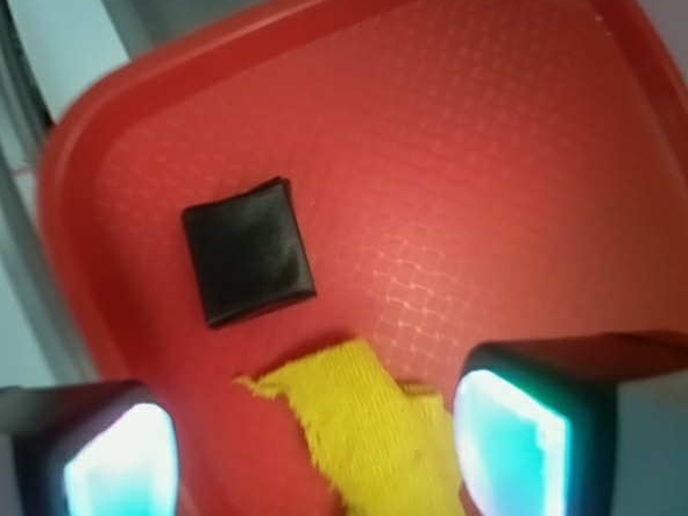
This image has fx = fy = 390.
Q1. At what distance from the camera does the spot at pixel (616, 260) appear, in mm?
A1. 177 mm

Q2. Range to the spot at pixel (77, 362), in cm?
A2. 14.1 cm

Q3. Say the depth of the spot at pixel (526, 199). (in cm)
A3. 17.3 cm

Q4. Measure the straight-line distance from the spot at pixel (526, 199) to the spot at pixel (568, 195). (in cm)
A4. 2.1 cm

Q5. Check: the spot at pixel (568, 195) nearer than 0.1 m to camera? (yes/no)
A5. no

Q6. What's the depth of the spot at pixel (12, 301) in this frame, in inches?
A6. 5.5 in

